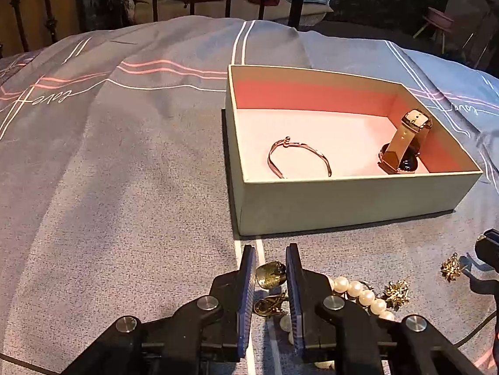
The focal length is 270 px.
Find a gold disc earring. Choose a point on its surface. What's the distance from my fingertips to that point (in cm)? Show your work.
Where the fingertips would meet: at (271, 253), depth ≈ 13.1 cm
Gold disc earring: at (271, 275), depth ≈ 12.7 cm
Forward = object depth − fingertip depth = 12.7 − 13.1 = -0.4 cm
Right of the fingertips ≈ 0.0 cm
Down from the fingertips ≈ 1.0 cm
Distance = √(forward² + right² + down²) = √((-0.4)² + 0.0² + 1.0²) = 1.1 cm
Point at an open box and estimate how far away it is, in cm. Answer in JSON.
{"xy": [343, 203], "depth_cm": 16.0}
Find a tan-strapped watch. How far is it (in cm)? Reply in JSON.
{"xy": [402, 146], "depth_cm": 21.3}
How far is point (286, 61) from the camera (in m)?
0.347
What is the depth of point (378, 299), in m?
0.143
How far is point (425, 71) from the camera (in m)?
0.425
